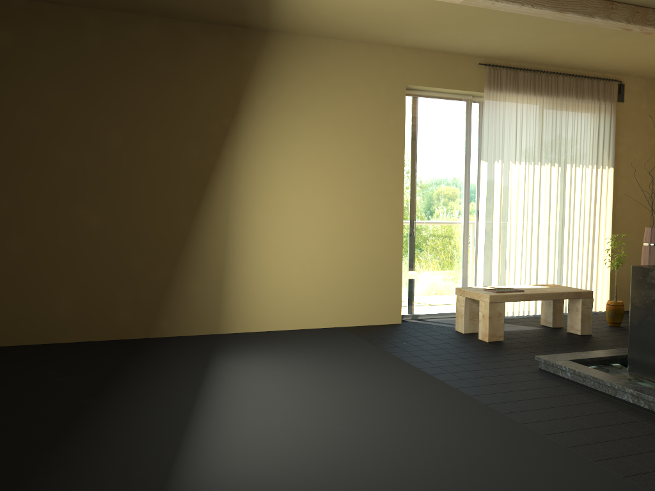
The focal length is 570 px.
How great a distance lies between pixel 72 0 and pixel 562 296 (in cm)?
470

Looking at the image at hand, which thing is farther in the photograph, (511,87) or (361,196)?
(511,87)

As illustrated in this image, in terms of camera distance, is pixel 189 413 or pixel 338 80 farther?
pixel 338 80

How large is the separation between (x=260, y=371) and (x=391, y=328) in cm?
182

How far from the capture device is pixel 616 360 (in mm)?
4104

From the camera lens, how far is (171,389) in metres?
3.38

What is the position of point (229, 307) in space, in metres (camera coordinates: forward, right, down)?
(4.97, -0.86, 0.62)

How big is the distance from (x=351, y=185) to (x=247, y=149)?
1023 mm

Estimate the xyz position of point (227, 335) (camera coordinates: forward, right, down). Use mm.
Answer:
(4903, -865, 851)

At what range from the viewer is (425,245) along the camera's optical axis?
19.0 ft

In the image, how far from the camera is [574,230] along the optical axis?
6162mm

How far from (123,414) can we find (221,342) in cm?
167

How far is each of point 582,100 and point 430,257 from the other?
7.96ft

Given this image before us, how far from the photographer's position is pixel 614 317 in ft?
18.1

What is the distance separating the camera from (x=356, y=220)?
17.5 feet

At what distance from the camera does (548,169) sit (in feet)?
19.7

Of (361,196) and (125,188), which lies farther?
(361,196)

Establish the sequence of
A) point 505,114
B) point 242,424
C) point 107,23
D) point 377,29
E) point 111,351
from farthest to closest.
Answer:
1. point 505,114
2. point 377,29
3. point 107,23
4. point 111,351
5. point 242,424

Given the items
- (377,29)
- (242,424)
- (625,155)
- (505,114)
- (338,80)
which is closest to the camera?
(242,424)

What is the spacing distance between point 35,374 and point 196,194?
6.18ft

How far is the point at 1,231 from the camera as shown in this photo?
14.3 feet

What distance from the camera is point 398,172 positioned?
5.46m

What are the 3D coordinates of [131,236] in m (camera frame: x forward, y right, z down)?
(4.67, -1.61, -0.01)
